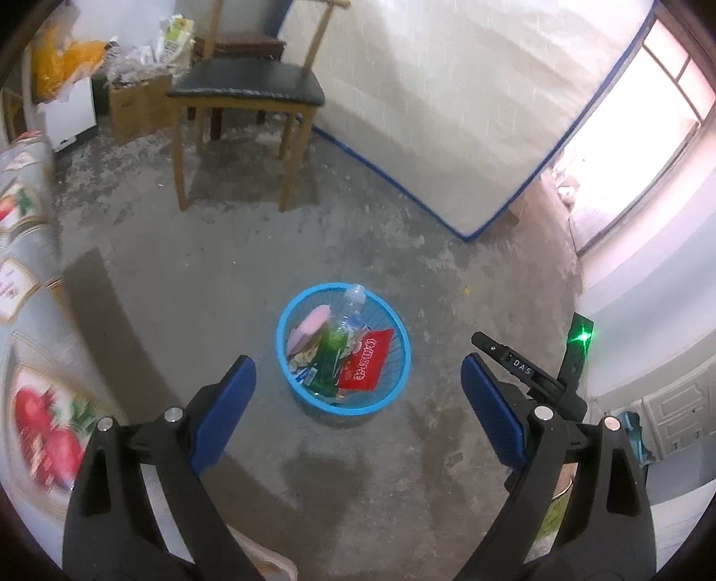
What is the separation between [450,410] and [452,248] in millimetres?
664

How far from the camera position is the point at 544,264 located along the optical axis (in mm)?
1447

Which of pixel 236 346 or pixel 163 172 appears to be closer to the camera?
pixel 236 346

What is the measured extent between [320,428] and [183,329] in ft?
1.316

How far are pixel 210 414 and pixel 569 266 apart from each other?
7.693 feet

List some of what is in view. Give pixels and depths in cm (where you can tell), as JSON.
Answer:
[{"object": "blue mesh basket", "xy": [287, 353]}, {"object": "green label", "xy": [336, 344], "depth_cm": 49.1}, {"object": "black seat", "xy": [246, 90], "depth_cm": 48.3}, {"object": "fruit-print cloth", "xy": [27, 313]}, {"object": "red packet", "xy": [367, 362], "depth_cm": 51.5}, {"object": "pink sponge", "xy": [307, 329], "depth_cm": 48.2}]

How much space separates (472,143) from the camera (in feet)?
2.967

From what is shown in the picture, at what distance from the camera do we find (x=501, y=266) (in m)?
1.197

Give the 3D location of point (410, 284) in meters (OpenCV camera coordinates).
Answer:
(0.169, -0.002, 0.902)

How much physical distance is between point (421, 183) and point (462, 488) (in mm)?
1156

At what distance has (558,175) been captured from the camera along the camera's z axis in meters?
3.186

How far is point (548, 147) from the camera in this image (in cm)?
74.8

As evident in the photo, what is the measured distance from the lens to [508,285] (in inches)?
44.93

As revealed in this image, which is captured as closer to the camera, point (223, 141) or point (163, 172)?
point (163, 172)

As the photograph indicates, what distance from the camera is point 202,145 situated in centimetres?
88.2

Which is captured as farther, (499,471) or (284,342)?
(499,471)

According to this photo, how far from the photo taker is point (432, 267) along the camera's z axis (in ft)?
3.238

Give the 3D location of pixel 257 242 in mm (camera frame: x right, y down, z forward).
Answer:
(-299, -124, 768)
